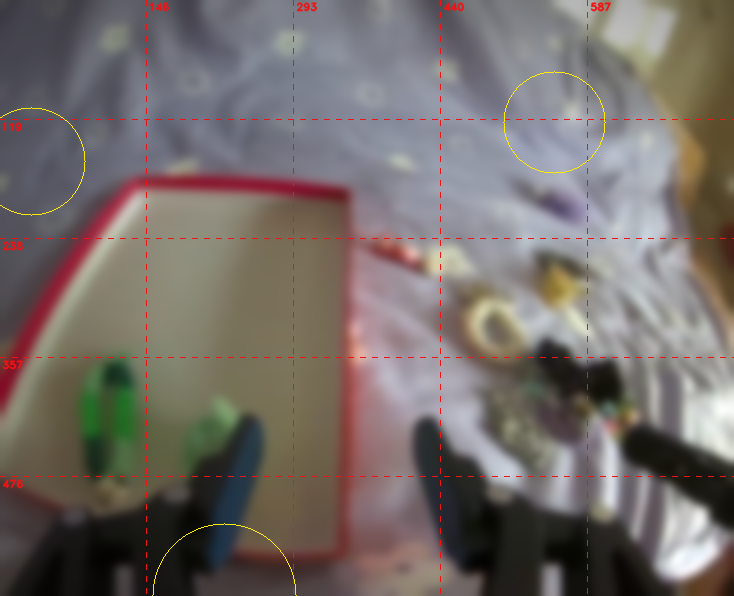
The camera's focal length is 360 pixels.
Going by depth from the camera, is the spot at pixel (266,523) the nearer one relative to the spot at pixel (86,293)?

yes

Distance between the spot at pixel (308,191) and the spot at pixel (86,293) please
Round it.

Around 21 centimetres.

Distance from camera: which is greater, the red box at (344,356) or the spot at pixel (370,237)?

I'd go with the spot at pixel (370,237).

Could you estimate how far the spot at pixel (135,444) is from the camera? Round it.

About 16 centimetres from the camera.

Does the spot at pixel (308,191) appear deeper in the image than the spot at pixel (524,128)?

no

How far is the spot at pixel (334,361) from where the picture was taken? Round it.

Somewhere near 22 centimetres.

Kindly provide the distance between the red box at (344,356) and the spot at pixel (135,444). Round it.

About 13 centimetres, straight-line.

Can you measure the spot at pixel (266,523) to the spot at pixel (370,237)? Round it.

I get 24 centimetres.

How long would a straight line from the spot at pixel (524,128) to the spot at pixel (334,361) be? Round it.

~55 centimetres

